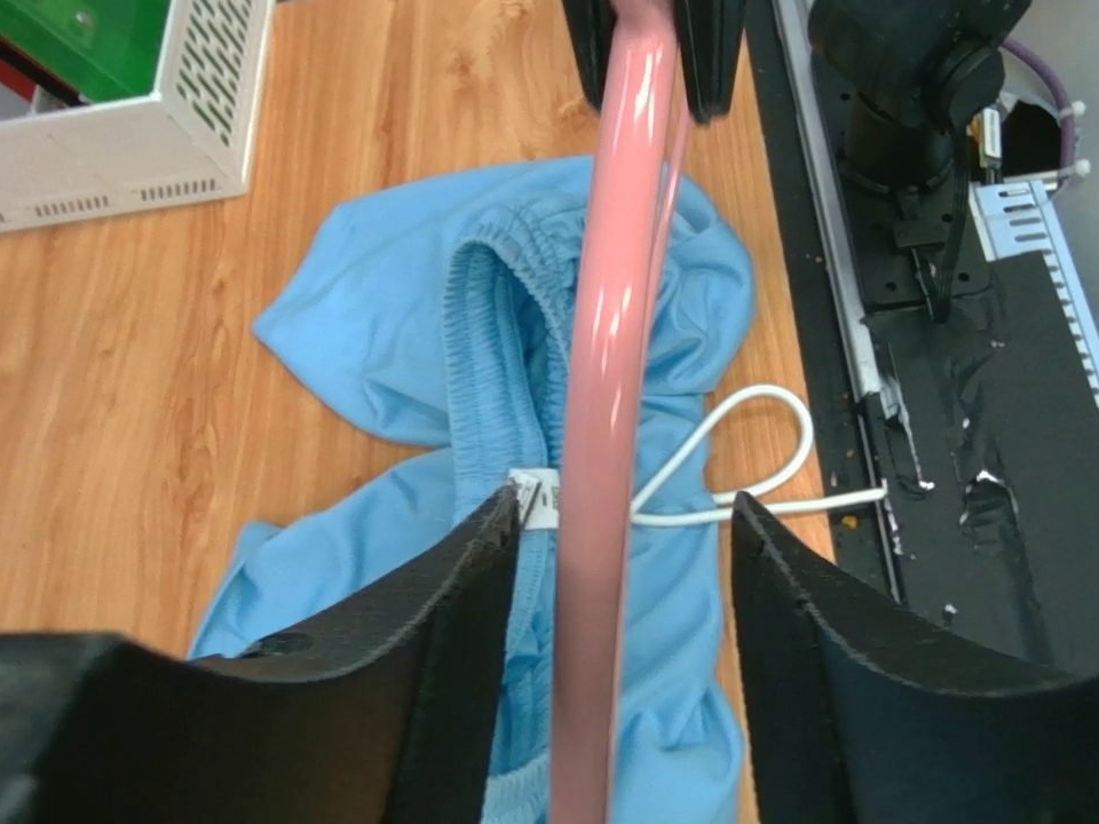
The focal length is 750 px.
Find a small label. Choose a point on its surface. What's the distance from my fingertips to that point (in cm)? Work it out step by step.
Where the fingertips would meet: pixel (624, 514), depth ≈ 14.9 cm
Small label: pixel (539, 482), depth ≈ 35.9 cm
Forward = object depth - fingertip depth = 35.9 - 14.9 = 21.0 cm
Right of the fingertips ≈ -4.2 cm
Down from the fingertips ≈ 1.2 cm
Distance = √(forward² + right² + down²) = √(21.0² + (-4.2)² + 1.2²) = 21.4 cm
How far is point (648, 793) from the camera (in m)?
0.317
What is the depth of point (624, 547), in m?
0.124
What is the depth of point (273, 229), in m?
0.506
